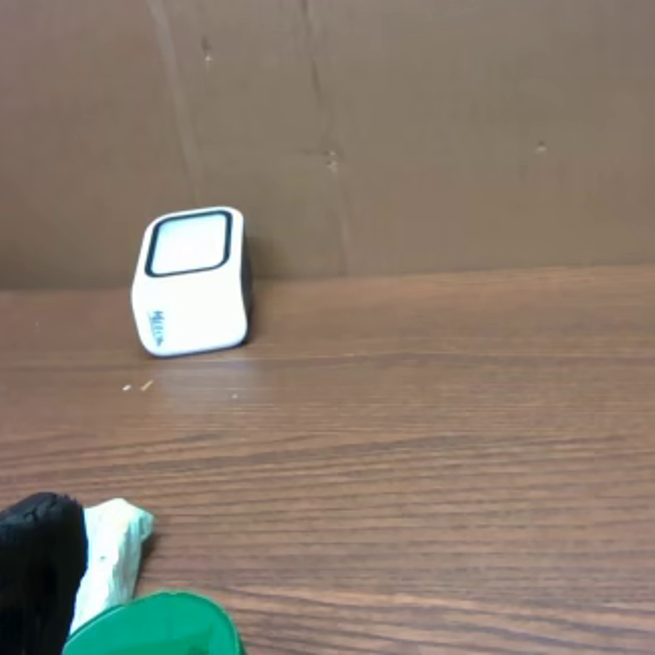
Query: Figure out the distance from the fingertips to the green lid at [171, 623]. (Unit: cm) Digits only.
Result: 14.8
